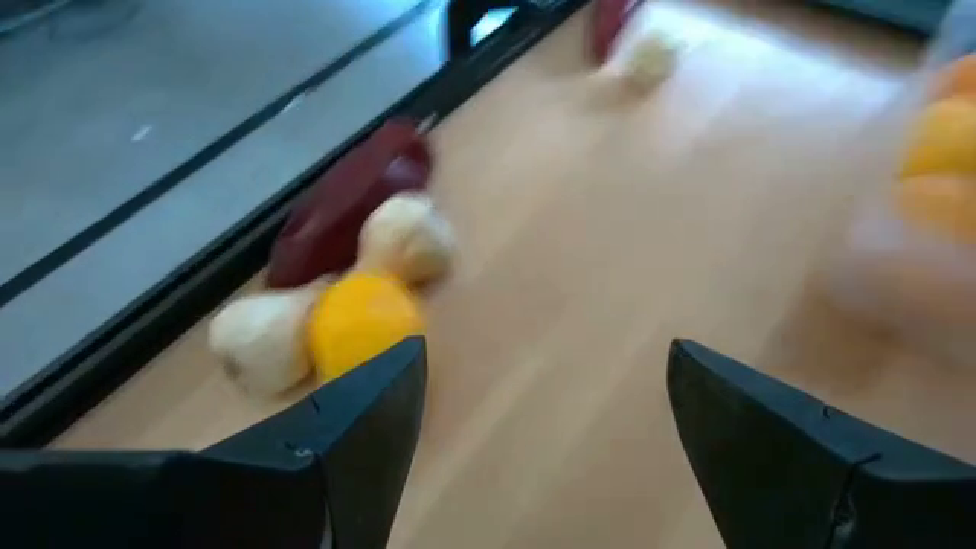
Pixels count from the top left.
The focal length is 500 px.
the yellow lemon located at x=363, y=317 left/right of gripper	left
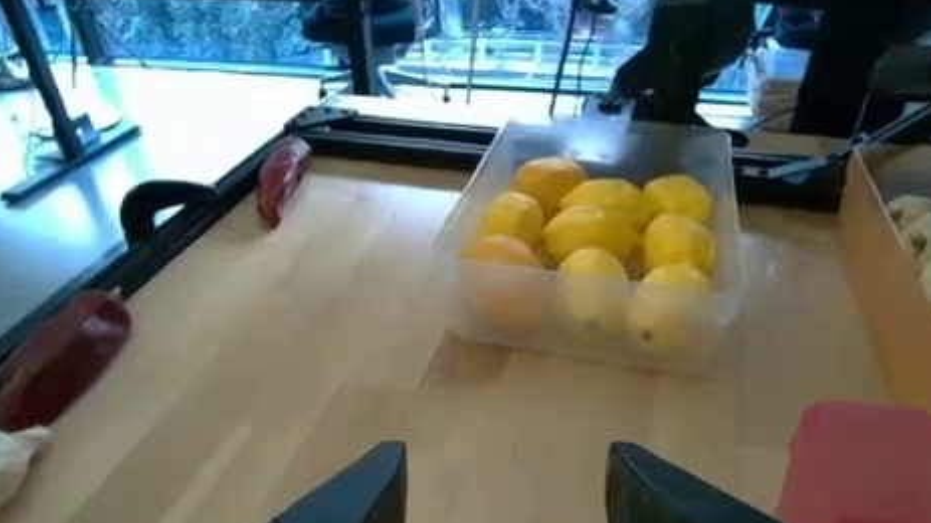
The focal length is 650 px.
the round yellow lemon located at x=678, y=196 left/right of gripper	right
